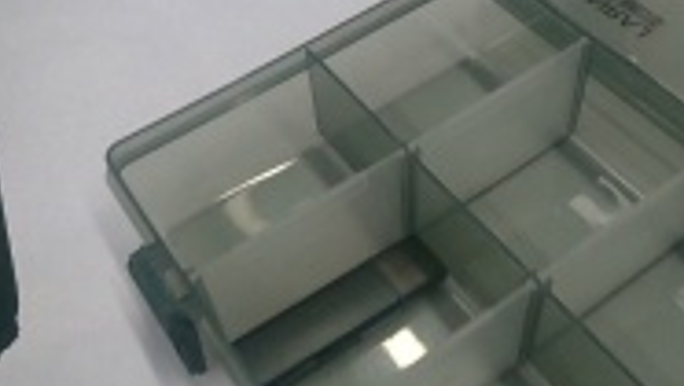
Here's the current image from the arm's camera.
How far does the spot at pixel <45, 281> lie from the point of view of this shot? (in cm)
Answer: 23.9 centimeters.
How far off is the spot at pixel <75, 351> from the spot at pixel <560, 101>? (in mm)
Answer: 155 millimeters.
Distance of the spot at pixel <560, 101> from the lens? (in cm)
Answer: 23.2 centimeters.
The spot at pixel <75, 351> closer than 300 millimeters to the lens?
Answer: Yes.
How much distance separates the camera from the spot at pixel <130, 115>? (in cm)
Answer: 27.7 centimeters.
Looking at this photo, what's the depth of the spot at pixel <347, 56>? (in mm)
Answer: 236 millimeters.
